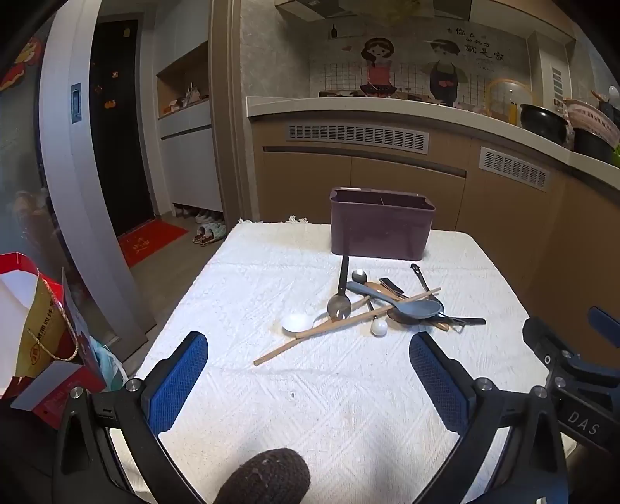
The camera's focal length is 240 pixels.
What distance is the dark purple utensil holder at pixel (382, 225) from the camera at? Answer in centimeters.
40.0 centimeters
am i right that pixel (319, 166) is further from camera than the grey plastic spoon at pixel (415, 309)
Yes
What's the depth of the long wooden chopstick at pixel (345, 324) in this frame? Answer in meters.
0.300 meters
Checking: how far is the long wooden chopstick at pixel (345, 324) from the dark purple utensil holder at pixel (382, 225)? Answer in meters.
0.194 meters
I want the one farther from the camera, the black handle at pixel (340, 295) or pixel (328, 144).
Pixel (328, 144)
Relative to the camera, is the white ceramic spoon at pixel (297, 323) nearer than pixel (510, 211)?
Yes
